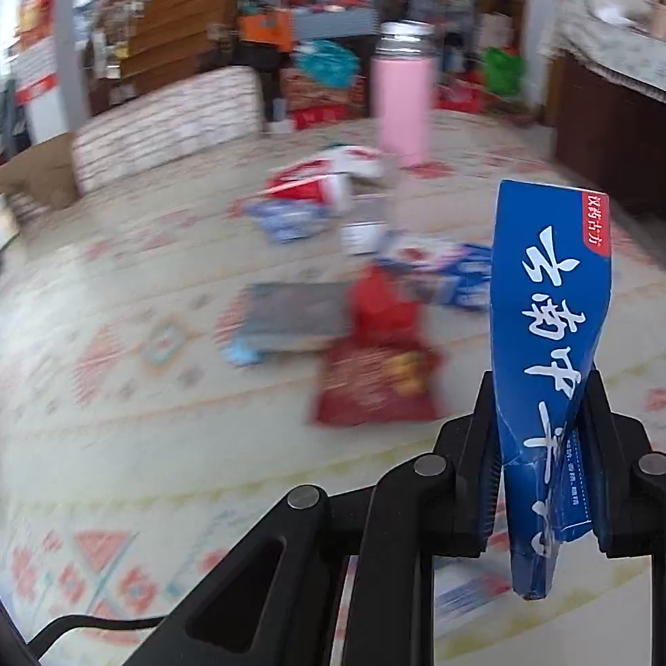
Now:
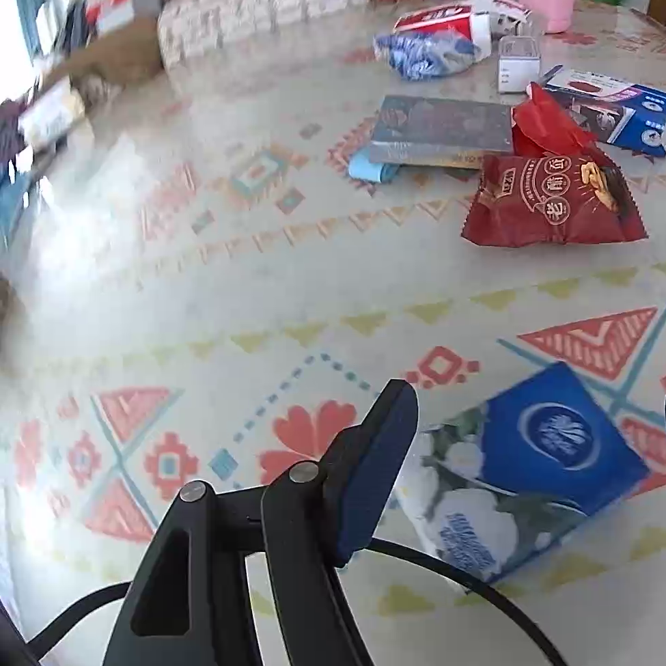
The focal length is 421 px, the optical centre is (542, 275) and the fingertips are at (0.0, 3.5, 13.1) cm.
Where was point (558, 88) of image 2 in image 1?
[388, 261]
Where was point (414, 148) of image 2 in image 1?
[273, 337]
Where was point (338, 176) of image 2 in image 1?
[222, 355]
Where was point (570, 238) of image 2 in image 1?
[392, 417]
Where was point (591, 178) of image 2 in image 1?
[402, 370]
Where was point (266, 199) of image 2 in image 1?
[173, 371]
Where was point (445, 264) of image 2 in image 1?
[308, 437]
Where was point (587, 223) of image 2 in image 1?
[399, 407]
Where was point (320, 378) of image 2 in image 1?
[227, 529]
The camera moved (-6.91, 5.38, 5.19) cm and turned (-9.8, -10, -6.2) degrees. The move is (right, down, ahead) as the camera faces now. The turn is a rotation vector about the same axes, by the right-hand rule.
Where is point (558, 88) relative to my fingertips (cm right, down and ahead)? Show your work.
In image 1: (388, 261)
Lens distortion: too large to triangulate
Depth ≈ 27.6 cm
Right of the camera ≈ 1.1 cm
Down from the camera ≈ -13.2 cm
From the fingertips = (right, down, depth) - fingertips = (1.1, -13.2, 27.6) - (0.0, 3.5, 13.1) = (1.1, -16.7, 14.5) cm
If I closed now, would that point be between the fingertips? no
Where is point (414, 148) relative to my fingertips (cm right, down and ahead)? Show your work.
In image 1: (273, 337)
Lens distortion: too large to triangulate
Depth ≈ 22.8 cm
Right of the camera ≈ -7.4 cm
Down from the camera ≈ -7.3 cm
From the fingertips = (right, down, depth) - fingertips = (-7.4, -7.3, 22.8) - (0.0, 3.5, 13.1) = (-7.4, -10.8, 9.7) cm
If I closed now, would that point be between the fingertips? no
